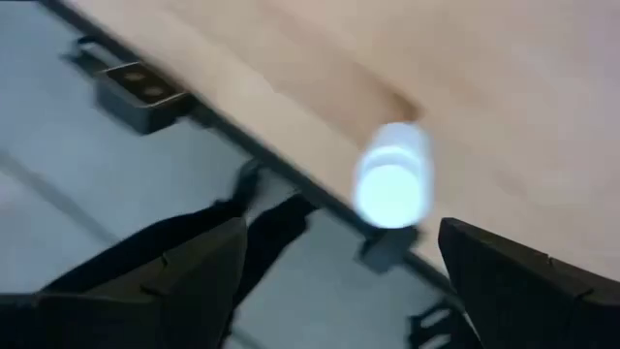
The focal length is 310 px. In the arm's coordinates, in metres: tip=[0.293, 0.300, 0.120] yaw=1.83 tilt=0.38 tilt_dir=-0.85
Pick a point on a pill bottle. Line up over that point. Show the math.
Pill bottle: pixel (392, 176)
Spot straight below the gripper: (371, 160)
Offset right in the picture ≈ 0.013 m
Offset up in the picture ≈ -0.003 m
Picture right, in the arm's axes = (cos(yaw), sin(yaw)) = (cos(1.83), sin(1.83)) = (-0.256, 0.967)
Picture up, in the arm's axes = (-sin(yaw), cos(yaw)) = (-0.967, -0.256)
Move = offset right × picture right + offset up × picture up = 0.013 × (-0.256, 0.967) + (-0.003) × (-0.967, -0.256) = (0.000, 0.013) m
Goal = tip + move = (0.293, 0.300) + (0.000, 0.013) = (0.293, 0.313) m
Length of the move = √(0.000² + 0.013²) = 0.013 m
Lined up already (within 0.02 m)? 0.013 < 0.02, so yes
